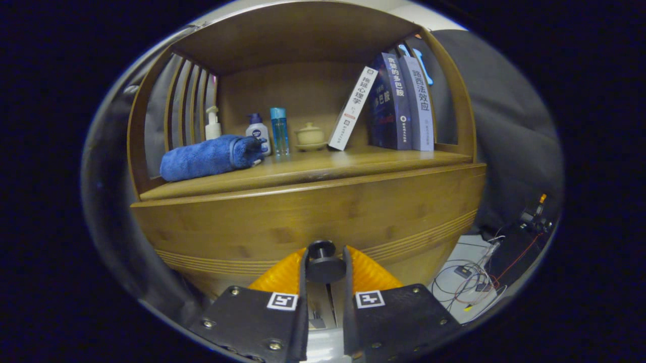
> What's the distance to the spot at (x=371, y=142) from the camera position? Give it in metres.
0.447
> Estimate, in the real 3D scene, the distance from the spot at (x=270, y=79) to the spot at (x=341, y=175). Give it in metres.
0.475
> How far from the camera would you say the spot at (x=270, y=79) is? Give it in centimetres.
38.7
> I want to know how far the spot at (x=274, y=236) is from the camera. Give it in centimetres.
15.1
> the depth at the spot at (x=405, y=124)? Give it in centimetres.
27.1
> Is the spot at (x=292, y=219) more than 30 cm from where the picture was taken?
no
